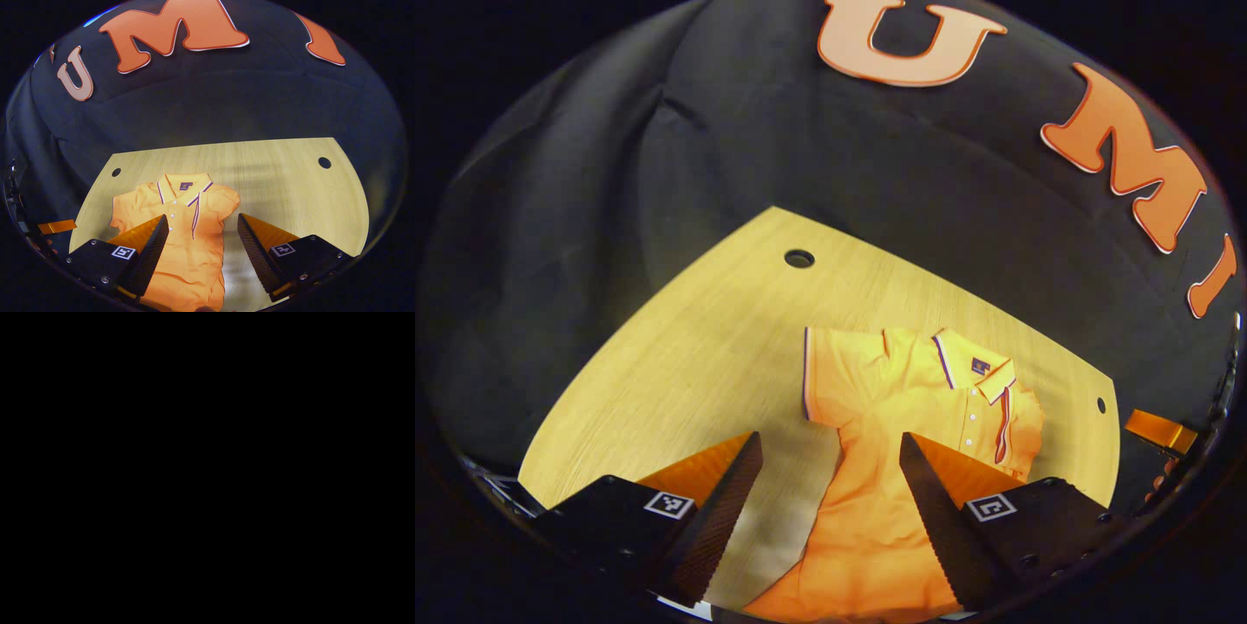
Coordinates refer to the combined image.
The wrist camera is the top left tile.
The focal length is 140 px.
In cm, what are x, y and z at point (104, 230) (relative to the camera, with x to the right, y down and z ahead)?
(-33.1, 27.3, 29.6)

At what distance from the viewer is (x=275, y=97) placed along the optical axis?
32.2 centimetres

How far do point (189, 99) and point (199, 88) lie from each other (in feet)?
0.162

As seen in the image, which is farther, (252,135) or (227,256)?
(252,135)

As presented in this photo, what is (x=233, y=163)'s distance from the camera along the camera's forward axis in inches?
17.08

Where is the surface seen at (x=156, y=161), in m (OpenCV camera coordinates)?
(-0.198, 0.023, 0.512)

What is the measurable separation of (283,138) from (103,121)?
723 millimetres

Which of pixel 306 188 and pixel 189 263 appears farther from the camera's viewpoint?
pixel 306 188

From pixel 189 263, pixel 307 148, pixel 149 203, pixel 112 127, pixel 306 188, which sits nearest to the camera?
pixel 189 263

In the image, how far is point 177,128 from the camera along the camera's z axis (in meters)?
0.468

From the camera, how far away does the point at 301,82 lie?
258 millimetres

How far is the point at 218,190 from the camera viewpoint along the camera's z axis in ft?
1.154

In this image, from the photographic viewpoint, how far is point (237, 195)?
0.335m

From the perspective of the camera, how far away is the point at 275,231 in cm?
9.4

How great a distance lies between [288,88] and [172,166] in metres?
0.462

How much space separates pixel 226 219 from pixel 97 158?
74.0cm

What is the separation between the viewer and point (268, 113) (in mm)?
376
